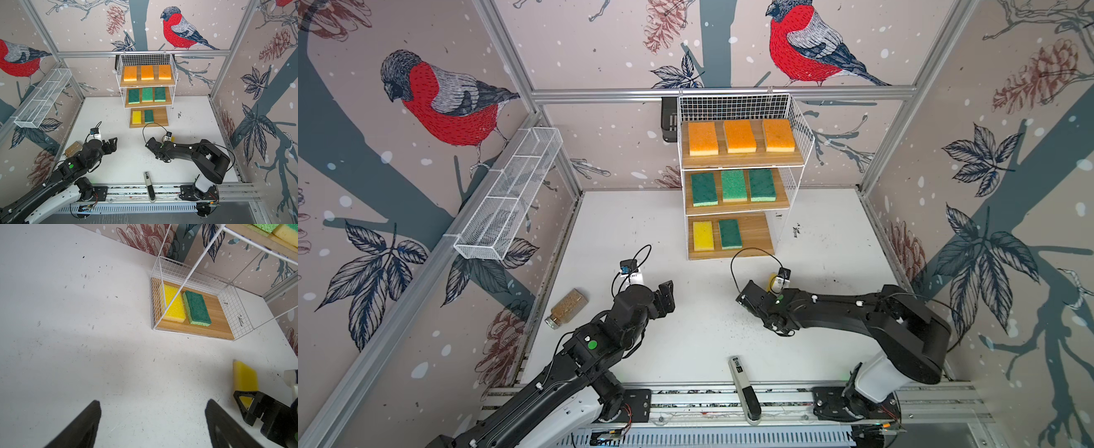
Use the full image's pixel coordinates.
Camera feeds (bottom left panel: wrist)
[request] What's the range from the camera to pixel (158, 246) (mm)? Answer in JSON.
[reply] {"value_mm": 523}
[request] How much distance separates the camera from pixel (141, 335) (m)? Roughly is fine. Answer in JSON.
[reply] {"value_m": 0.32}
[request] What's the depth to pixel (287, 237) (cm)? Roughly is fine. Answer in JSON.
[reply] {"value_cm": 19}
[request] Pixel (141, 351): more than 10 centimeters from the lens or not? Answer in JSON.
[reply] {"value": true}
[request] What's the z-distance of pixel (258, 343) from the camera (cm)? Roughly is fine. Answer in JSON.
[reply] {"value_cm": 48}
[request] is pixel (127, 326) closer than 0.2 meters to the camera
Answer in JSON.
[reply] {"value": false}
